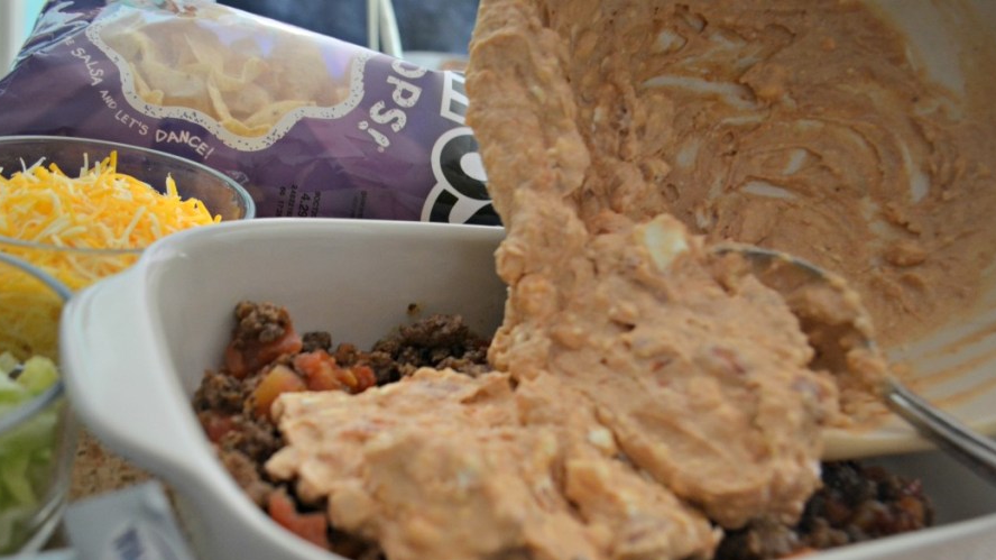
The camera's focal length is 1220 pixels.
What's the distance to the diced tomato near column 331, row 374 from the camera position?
36.2 centimeters
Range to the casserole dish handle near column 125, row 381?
27.8 centimeters
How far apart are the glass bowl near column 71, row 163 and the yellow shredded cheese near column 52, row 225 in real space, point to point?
7.3 centimeters
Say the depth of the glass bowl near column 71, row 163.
45.5 centimeters
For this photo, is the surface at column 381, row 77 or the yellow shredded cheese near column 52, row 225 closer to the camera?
the yellow shredded cheese near column 52, row 225
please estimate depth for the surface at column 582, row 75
37.4 centimeters
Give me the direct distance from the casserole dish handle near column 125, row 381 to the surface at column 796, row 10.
24.4 centimeters
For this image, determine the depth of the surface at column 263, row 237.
37.5 centimeters
